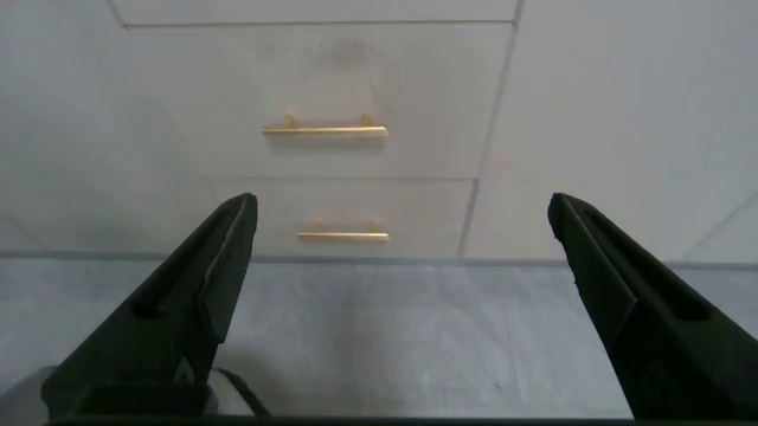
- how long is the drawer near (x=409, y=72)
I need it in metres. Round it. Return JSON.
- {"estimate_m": 0.39}
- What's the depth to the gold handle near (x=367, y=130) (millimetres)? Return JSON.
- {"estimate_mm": 482}
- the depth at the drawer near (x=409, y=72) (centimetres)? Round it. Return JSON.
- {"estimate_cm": 42}
